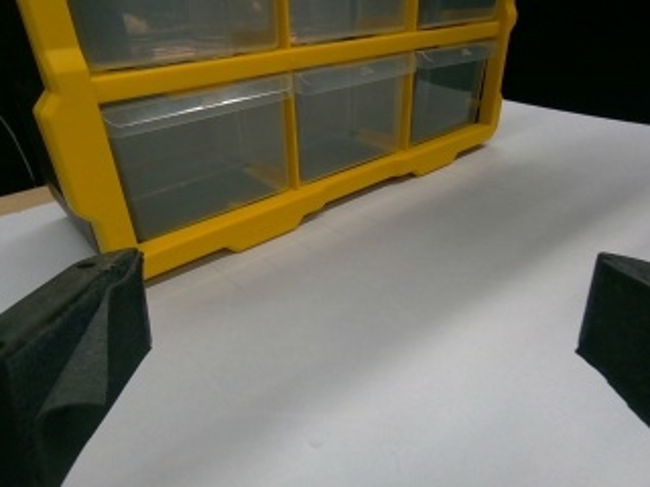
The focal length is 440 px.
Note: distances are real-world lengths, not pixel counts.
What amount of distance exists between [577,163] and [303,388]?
368 mm

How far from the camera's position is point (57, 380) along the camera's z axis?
0.065 meters

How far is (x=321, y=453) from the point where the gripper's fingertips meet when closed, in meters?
0.094

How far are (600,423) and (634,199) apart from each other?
24.7 cm

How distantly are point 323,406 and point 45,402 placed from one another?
0.142 m

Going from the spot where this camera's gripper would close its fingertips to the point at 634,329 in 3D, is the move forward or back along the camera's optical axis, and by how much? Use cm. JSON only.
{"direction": "back", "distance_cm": 3.7}

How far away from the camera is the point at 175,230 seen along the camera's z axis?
0.274m

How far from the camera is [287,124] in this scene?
0.297 meters

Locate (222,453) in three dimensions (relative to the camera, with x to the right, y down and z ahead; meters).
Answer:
(-0.040, 0.082, 0.171)

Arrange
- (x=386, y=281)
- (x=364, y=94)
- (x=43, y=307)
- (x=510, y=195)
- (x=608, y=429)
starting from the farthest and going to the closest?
(x=510, y=195), (x=364, y=94), (x=386, y=281), (x=608, y=429), (x=43, y=307)

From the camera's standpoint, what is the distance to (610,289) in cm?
8.2

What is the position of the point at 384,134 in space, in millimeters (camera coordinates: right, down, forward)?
(50, -91, 370)

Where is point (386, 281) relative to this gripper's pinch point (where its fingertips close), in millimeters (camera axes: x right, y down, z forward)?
(29, 15, 155)

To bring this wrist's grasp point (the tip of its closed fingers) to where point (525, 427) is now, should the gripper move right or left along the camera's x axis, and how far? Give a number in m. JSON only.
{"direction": "right", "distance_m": 0.073}

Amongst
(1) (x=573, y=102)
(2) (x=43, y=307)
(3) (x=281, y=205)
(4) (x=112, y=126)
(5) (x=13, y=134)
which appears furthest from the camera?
(5) (x=13, y=134)

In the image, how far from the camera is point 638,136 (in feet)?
1.605

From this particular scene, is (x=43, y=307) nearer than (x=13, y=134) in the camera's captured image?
Yes

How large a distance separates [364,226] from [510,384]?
0.161m

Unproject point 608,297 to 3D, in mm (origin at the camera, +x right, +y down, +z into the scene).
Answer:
(53, 10, 82)

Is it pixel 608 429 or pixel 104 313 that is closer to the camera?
pixel 104 313

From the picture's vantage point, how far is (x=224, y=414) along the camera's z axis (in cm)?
18.7

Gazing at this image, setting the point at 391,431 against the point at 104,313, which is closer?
the point at 104,313

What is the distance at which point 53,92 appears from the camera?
7.84 inches

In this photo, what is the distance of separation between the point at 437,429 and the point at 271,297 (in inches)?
4.66

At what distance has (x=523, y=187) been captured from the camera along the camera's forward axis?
380 mm

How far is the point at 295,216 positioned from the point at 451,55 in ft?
0.642

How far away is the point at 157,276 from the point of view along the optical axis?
276 millimetres
